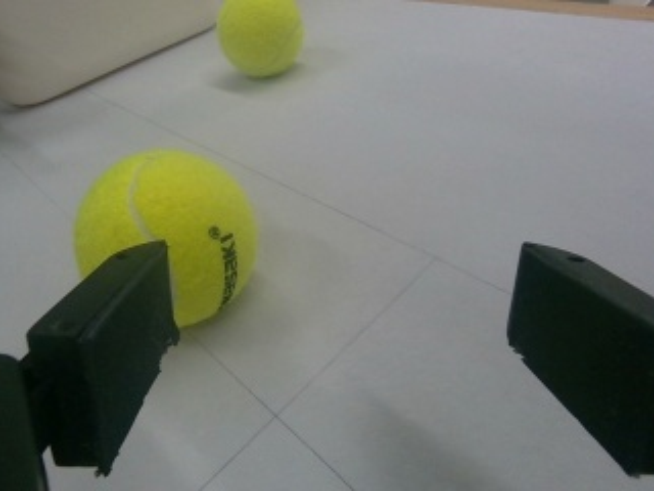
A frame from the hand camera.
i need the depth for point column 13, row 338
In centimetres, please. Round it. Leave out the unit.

18

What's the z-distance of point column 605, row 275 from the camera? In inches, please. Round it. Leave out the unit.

3

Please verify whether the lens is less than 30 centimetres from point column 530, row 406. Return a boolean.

True

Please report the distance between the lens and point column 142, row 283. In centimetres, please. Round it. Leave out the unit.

8

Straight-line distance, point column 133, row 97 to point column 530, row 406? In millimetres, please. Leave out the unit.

357

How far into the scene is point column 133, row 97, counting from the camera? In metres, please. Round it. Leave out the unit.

0.36

